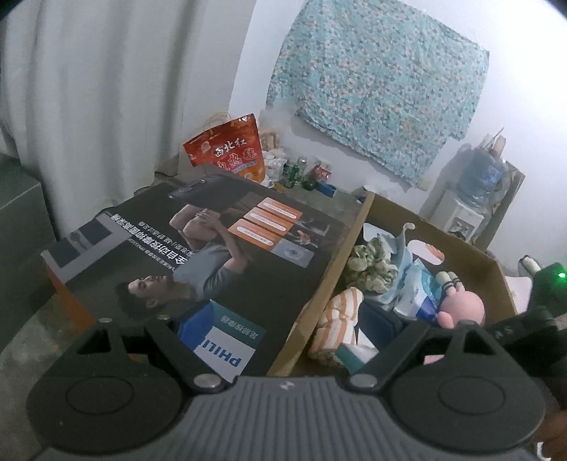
Is the spot at (400, 82) nearer than 0.7 m to the camera or not? Reply YES or NO.
=> NO
For this image, is the spot at (339, 200) less than 3 m away from the camera? Reply YES or NO.
=> YES
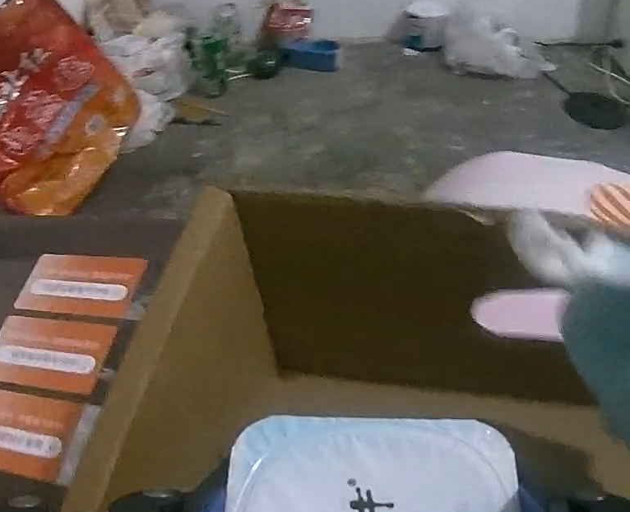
Is the spot at (167, 367) nearer than 0.1 m to the camera or not? Reply YES or NO.
=> NO
For this image, is the spot at (132, 381) less than 0.08 m away from the camera? Reply YES or NO.
=> NO
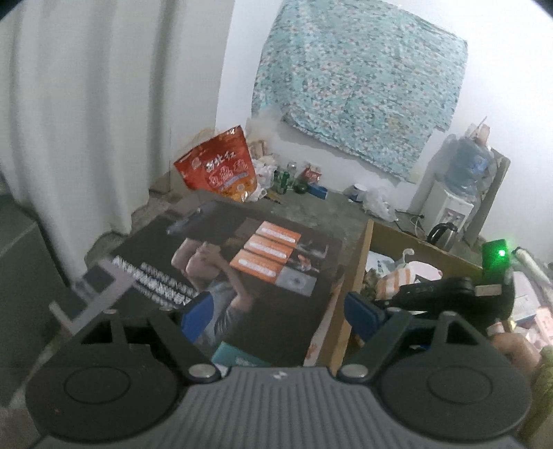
Is the spot at (144, 160) nearer than 0.5 m to the camera or not? Reply YES or NO.
=> NO
For this image, is the spot at (294, 213) less than 2 m away from the camera? Reply YES or NO.
=> YES
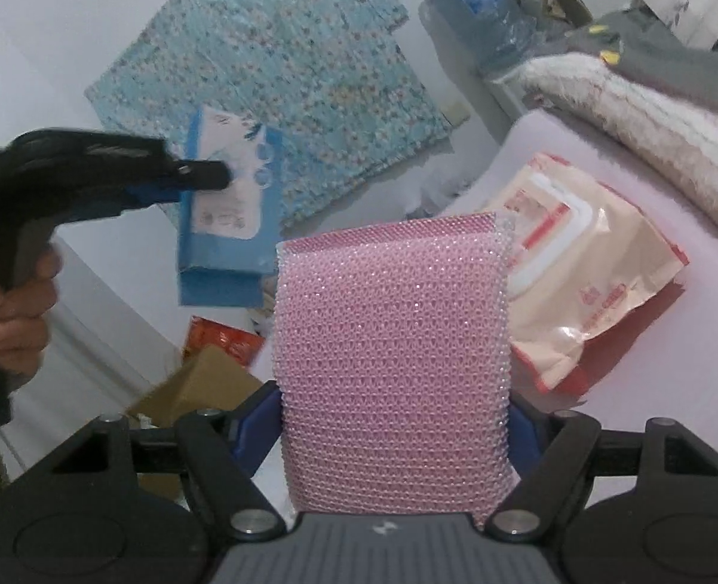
Is the spot at (257, 74) nearer than 3.9 m to the camera or not? Reply YES or NO.
=> YES
For this image, is the spot at (460, 228) less than 0.065 m away from the camera? Reply YES or NO.
=> NO
